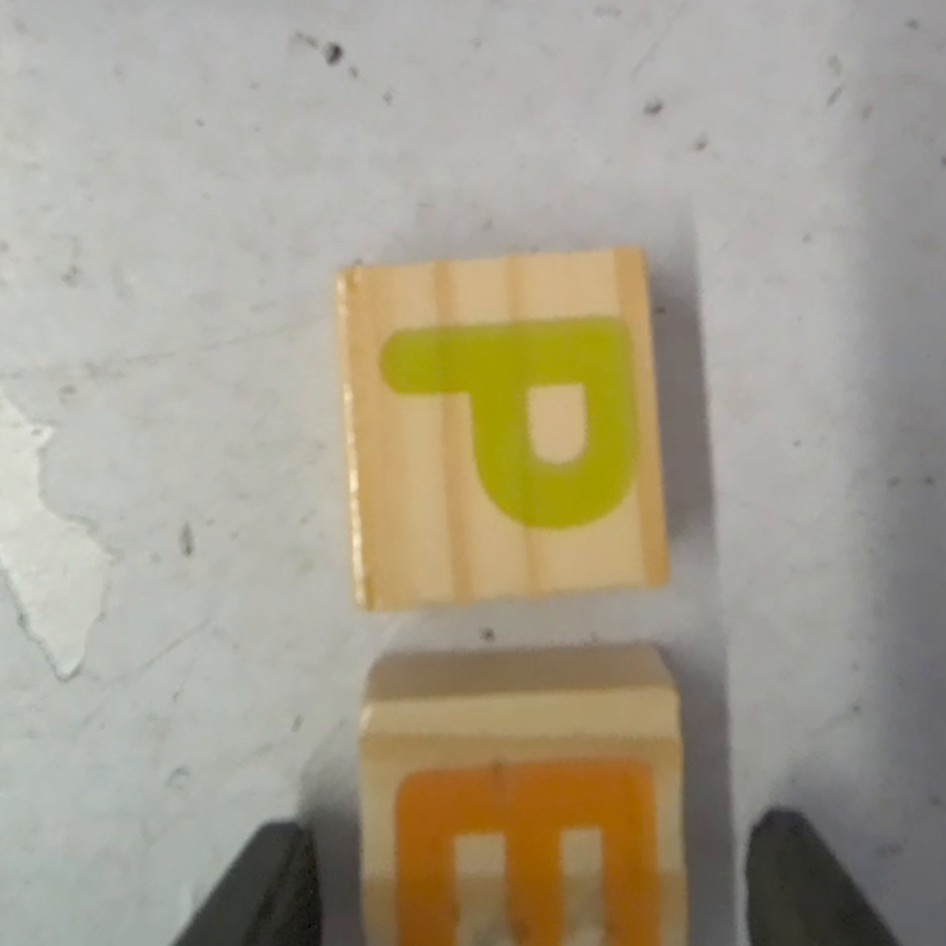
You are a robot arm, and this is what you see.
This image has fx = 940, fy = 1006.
Question: Tell me the width of the block at x=498, y=358 in the real world. I need it in cm. Round it.
Answer: 3

Question: Camera-to-block at x=498, y=358 range (cm)? Round it.
Answer: 9

